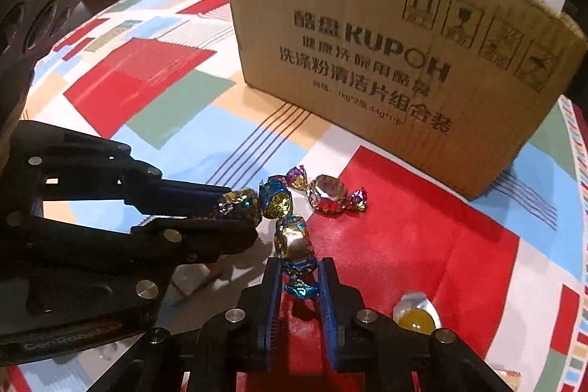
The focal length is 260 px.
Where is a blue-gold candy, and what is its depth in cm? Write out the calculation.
Location: (275, 197)
Opposite edges: (271, 178), (279, 217)
Size in the image = √((279 − 271)² + (217 − 178)²) = 40 px
Physical size ≈ 2.1 cm
Distance = focal length × physical size / size in the image = 260 × 2.1 / 40 = 13.7 cm
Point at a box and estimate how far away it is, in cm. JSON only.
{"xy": [415, 47], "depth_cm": 11.5}
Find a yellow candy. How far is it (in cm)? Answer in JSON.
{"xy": [417, 321], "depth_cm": 12.4}
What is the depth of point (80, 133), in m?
0.101
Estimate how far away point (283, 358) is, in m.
0.128
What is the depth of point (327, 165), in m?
0.193
